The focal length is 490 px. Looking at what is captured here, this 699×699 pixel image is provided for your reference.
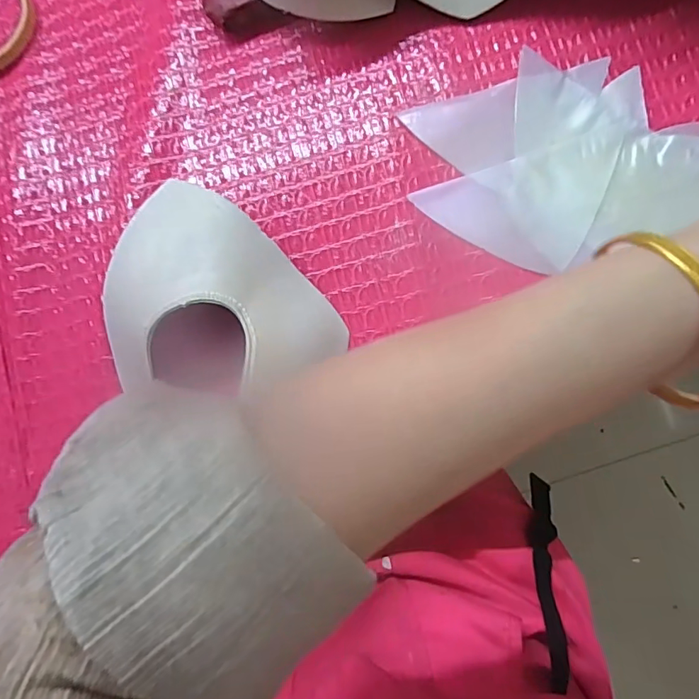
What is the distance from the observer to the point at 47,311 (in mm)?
374

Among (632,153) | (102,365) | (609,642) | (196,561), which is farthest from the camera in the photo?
(609,642)

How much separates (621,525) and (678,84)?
927 mm

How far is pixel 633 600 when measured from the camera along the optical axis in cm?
95.7

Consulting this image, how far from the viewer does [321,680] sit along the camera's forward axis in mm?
293

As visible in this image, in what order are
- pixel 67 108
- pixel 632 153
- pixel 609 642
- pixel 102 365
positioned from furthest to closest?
pixel 609 642 → pixel 67 108 → pixel 102 365 → pixel 632 153

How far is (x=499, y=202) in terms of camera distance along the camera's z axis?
0.318 meters

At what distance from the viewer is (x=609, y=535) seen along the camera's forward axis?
38.82 inches

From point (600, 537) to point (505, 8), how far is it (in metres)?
1.006

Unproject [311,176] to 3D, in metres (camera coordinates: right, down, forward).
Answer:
(-0.025, -0.122, 0.350)

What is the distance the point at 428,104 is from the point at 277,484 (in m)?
0.312

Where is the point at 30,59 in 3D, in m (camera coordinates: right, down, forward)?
(-0.249, -0.228, 0.404)

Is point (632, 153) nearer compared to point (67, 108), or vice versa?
point (632, 153)

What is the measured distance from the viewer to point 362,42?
0.357 metres

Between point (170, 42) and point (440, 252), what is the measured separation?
26.4 cm

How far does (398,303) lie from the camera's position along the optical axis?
0.327 meters

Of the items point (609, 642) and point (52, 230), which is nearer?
point (52, 230)

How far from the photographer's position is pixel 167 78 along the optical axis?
377mm

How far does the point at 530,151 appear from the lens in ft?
1.050

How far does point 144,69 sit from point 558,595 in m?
0.528

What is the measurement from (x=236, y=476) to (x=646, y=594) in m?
1.152

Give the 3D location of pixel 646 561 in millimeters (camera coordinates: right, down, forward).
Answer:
(607, 433, 953)
